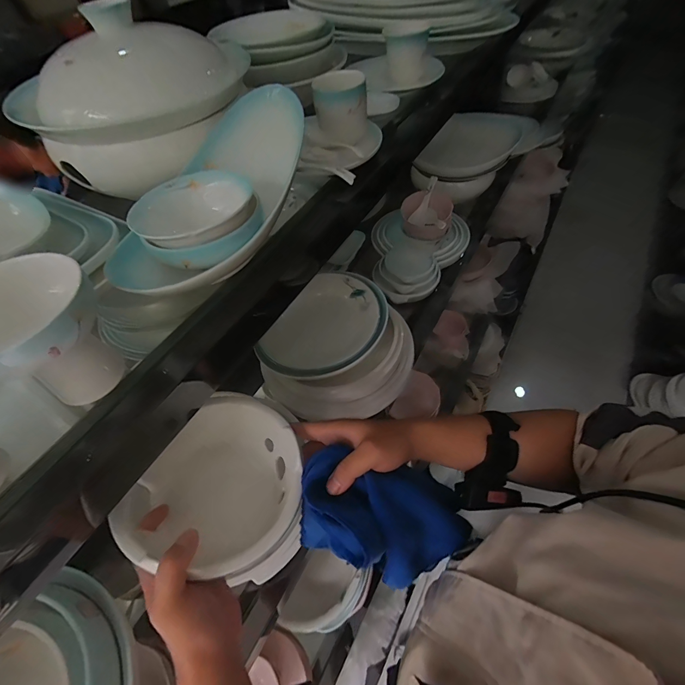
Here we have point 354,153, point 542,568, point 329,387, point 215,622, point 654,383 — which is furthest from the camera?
point 654,383

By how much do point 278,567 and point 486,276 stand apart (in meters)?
0.946

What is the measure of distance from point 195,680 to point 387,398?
0.451m

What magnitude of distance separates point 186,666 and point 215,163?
489mm

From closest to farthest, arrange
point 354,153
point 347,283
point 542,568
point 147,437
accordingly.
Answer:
point 542,568, point 147,437, point 354,153, point 347,283

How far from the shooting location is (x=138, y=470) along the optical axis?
384 millimetres

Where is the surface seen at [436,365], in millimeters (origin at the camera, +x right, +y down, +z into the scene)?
(313, 77, 1172)

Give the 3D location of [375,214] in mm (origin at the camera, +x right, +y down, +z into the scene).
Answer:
(126, -480, 1332)

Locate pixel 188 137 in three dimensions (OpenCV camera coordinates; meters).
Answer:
(-0.221, -0.294, 0.508)

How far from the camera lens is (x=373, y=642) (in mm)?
1027

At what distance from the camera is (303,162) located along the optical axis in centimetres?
47.4

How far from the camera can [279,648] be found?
652mm

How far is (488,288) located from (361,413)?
721 mm

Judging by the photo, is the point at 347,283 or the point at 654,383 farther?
the point at 654,383

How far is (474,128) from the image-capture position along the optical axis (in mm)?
1067

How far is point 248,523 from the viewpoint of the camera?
0.401 meters

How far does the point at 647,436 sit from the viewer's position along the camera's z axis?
1.036ft

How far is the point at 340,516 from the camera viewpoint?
1.093 ft

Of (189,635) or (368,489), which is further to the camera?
(368,489)

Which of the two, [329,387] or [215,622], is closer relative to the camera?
[215,622]

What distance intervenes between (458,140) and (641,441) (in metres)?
1.050

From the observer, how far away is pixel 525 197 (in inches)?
47.00

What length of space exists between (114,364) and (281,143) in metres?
0.295
